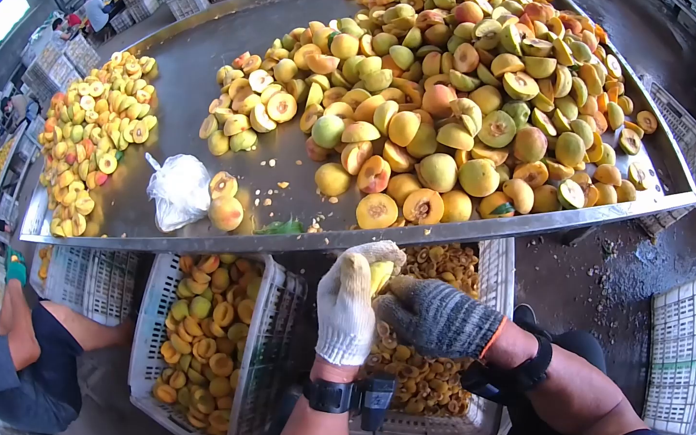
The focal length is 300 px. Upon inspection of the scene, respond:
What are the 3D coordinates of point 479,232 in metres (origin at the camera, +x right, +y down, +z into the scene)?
(0.182, 0.022, 0.385)

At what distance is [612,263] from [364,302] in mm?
983

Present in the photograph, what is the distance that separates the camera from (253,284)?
27.31 inches

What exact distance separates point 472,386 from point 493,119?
1.317ft

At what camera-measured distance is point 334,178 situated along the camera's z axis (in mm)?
494

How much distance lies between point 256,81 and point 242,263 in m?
0.454

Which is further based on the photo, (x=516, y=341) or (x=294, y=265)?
(x=294, y=265)

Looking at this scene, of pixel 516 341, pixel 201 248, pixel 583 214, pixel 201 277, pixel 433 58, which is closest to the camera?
pixel 516 341

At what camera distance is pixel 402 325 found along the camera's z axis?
0.266 m

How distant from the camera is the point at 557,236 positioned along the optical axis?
793 millimetres

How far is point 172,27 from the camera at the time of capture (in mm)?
1060

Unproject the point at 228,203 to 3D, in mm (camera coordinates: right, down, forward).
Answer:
(-203, -22, 478)

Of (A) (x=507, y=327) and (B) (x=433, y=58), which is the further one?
(B) (x=433, y=58)

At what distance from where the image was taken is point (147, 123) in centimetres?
70.0

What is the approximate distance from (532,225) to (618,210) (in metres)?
0.193

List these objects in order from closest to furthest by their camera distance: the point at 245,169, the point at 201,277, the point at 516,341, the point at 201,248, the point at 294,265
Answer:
the point at 516,341 → the point at 201,248 → the point at 245,169 → the point at 201,277 → the point at 294,265

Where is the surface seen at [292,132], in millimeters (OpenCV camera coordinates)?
(-116, -173, 591)

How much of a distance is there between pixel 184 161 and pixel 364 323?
0.458 m

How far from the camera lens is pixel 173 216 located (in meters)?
0.498

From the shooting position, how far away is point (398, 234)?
1.334ft

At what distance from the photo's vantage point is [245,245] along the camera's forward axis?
439 millimetres

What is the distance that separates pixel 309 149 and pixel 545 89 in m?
0.459
